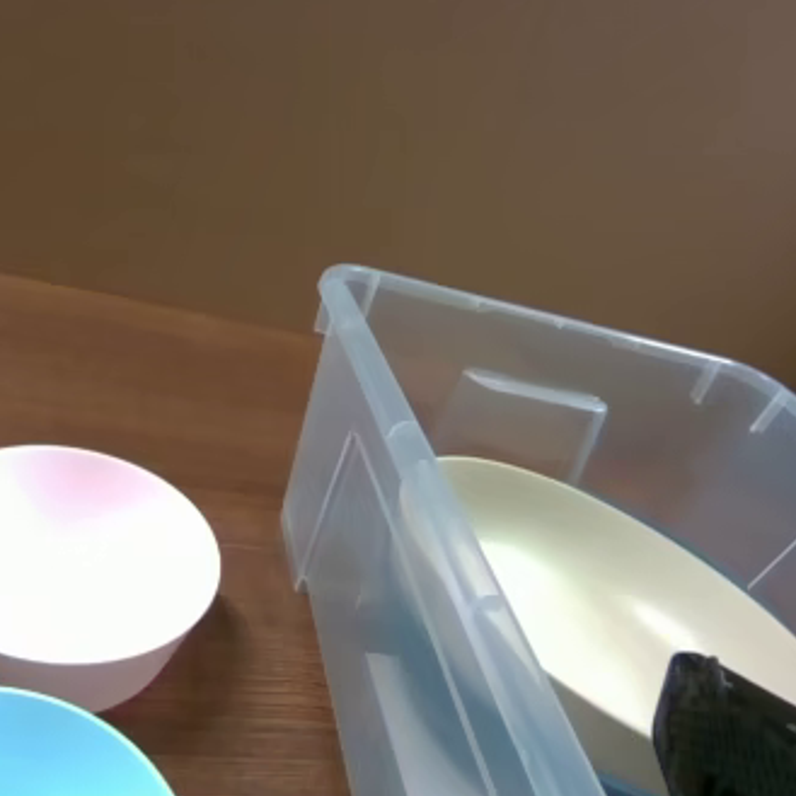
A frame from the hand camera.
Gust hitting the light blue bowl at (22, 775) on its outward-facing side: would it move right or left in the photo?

right

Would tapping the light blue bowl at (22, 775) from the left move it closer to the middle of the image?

yes

